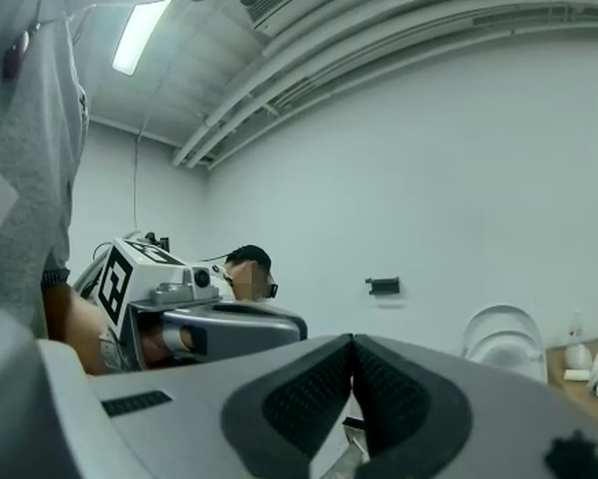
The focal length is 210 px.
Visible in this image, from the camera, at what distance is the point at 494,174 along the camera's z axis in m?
0.694

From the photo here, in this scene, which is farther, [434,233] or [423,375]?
[434,233]

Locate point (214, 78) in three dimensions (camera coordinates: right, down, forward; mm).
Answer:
(-852, -1414, 1598)

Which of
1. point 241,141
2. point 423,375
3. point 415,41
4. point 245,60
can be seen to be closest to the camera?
point 423,375

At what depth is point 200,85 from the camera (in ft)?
5.425

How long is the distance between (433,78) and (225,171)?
7.513ft

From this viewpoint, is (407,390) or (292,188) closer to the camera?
(407,390)

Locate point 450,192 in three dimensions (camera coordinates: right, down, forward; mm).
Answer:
(773, -248, 853)

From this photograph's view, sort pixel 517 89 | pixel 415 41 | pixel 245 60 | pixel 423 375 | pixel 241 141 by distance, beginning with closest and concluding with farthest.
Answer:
pixel 423 375, pixel 517 89, pixel 415 41, pixel 245 60, pixel 241 141

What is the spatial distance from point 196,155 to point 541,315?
319.0 centimetres

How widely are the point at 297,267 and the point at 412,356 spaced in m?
1.480

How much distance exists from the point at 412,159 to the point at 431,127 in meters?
0.230

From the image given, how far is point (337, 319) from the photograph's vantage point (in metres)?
1.294

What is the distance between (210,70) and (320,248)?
5.912 ft

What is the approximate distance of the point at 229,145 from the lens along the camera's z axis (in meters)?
2.425

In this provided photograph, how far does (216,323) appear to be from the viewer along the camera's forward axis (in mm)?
148

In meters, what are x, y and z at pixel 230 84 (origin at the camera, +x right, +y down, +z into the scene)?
(-0.700, -1.381, 1.642)

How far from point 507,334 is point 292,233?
4.733 feet

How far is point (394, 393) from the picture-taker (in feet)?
0.213

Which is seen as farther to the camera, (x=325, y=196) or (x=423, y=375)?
(x=325, y=196)

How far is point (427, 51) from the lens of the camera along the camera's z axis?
0.830 meters

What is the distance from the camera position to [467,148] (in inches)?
30.98

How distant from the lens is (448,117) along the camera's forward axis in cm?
85.1
